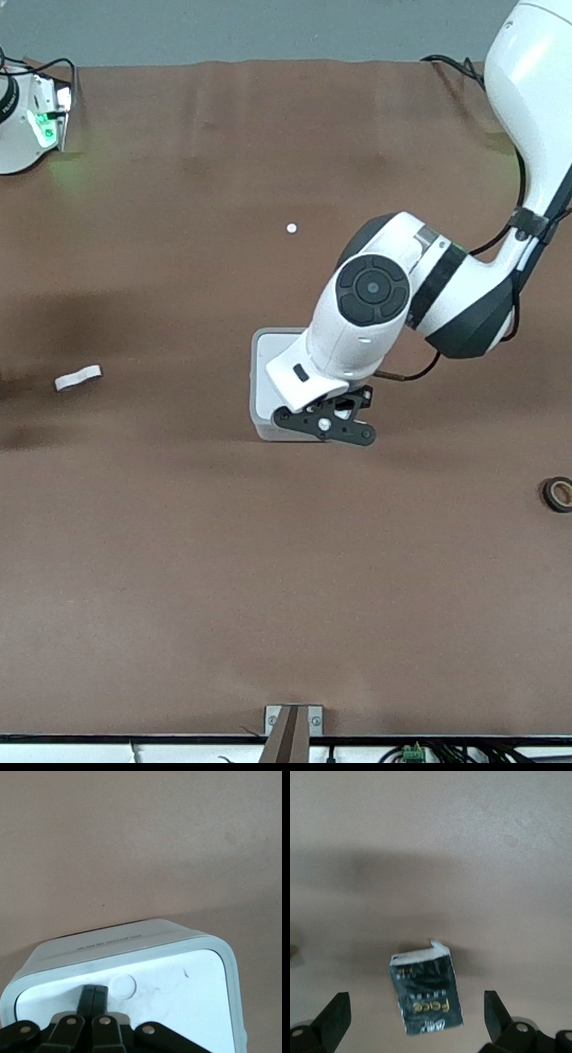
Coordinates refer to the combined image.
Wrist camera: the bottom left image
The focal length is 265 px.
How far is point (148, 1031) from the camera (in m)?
0.109
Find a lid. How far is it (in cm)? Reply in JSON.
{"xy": [177, 986], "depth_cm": 15.7}
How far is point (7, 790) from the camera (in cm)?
24.0
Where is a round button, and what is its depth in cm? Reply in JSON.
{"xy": [124, 986], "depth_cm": 15.5}
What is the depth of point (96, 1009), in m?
0.132
